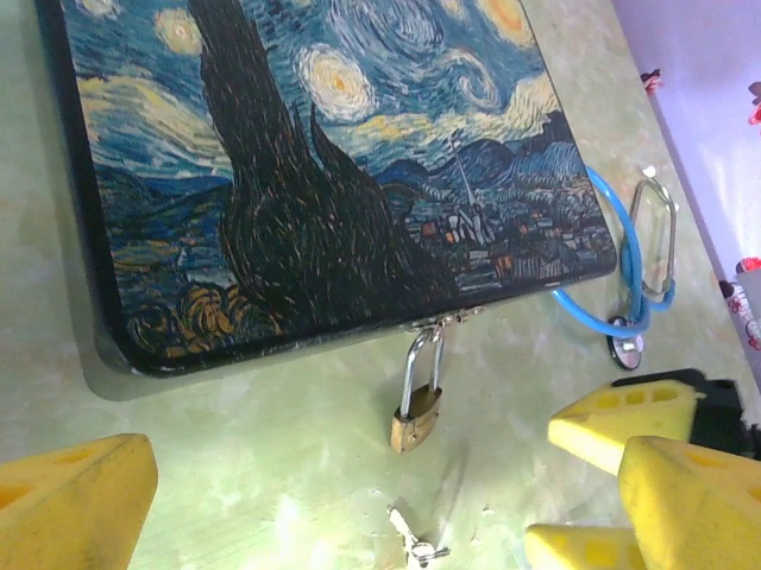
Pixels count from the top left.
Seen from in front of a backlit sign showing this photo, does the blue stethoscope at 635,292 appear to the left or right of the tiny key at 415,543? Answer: right
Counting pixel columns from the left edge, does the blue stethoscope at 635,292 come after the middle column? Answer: yes
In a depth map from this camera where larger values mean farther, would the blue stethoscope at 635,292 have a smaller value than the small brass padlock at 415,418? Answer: no
